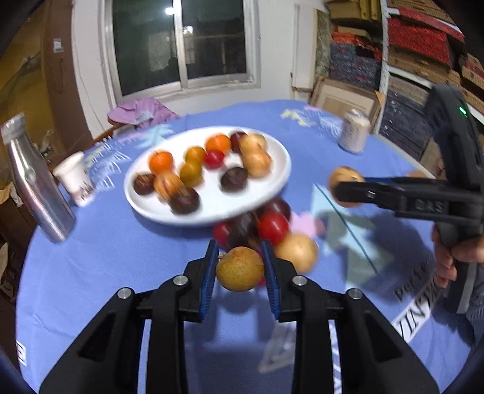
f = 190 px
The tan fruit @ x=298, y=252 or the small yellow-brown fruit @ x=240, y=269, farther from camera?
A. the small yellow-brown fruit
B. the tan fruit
B
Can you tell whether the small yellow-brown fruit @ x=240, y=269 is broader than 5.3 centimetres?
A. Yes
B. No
B
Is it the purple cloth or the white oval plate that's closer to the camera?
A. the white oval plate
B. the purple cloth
A
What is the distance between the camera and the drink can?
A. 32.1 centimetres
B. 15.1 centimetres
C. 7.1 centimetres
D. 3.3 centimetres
A
